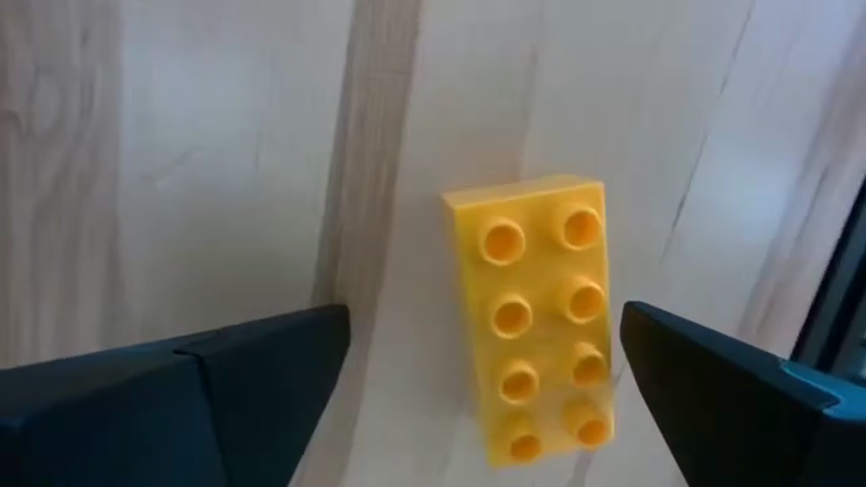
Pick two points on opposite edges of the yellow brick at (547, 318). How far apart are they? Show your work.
True span ~ 2.9 cm
Opposite edges: (468, 331), (608, 309)
Span in pixels = sqrt((608 - 468)**2 + (331 - 309)**2) = 142 px
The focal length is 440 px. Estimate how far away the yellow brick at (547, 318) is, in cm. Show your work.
Distance = focal length * true span / span in pixels = 440 * 2.9 / 142 = 9.0 cm
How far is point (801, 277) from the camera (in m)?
0.12
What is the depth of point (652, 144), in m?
0.11
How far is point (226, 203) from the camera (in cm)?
9.5
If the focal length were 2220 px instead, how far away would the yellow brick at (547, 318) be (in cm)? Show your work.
Distance = focal length * true span / span in pixels = 2220 * 2.9 / 142 = 45.3 cm
